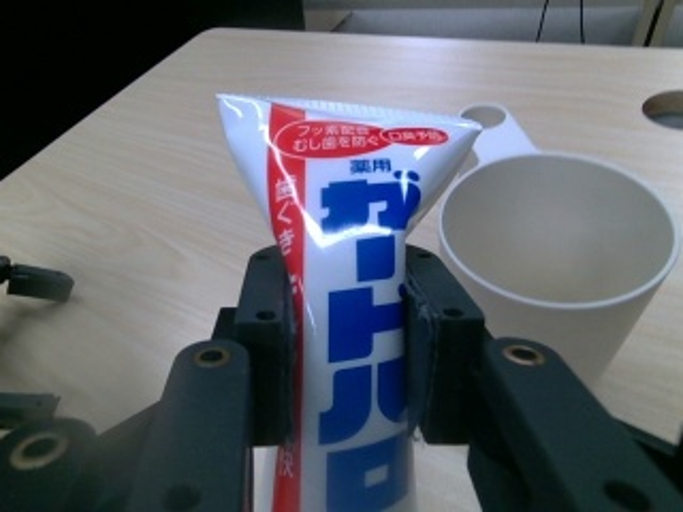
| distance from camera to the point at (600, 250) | 20.4 centimeters |
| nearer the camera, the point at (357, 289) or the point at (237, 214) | the point at (357, 289) |
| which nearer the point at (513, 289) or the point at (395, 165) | the point at (395, 165) |
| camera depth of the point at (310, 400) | 8.8 centimeters |
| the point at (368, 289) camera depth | 8.9 centimeters |
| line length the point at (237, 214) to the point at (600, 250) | 24.3 centimeters |
